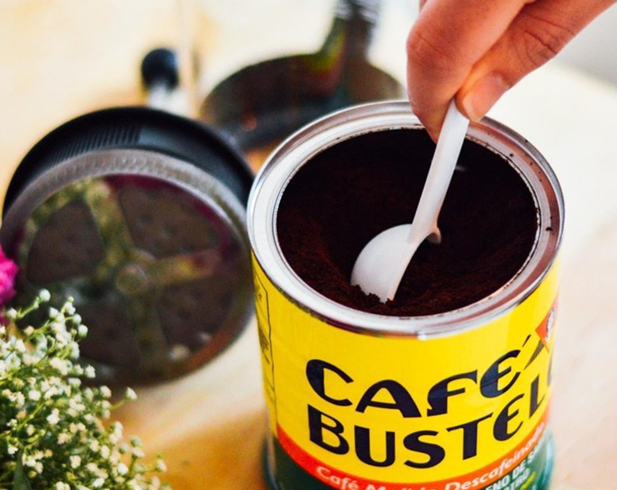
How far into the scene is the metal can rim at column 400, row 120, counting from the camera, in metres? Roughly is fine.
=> 0.49 m
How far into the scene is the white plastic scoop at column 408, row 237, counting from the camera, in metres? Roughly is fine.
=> 0.47 m
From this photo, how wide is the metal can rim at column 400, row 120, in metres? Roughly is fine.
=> 0.10 m
